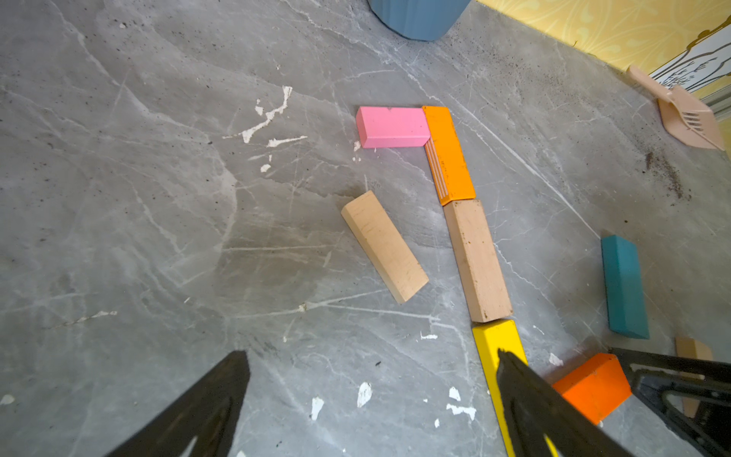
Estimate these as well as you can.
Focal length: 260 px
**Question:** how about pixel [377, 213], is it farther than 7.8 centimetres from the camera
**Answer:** Yes

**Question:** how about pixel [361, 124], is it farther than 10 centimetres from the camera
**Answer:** Yes

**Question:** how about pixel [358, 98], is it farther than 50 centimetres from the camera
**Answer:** No

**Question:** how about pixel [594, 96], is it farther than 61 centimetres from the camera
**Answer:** No

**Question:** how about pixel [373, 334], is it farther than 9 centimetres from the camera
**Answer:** Yes

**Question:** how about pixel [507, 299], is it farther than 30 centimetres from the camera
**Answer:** No

